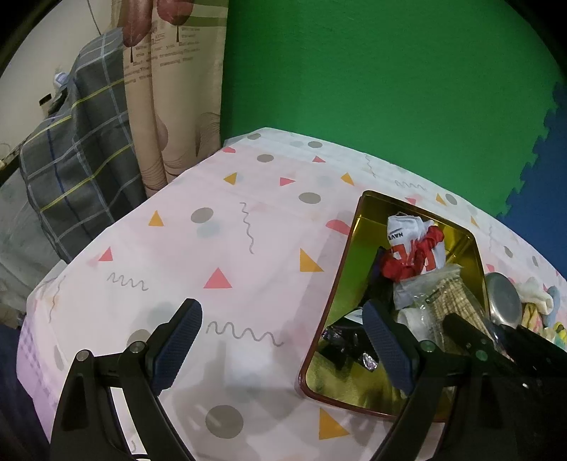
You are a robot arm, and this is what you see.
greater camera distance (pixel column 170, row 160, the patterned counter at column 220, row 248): Pixel column 170, row 160
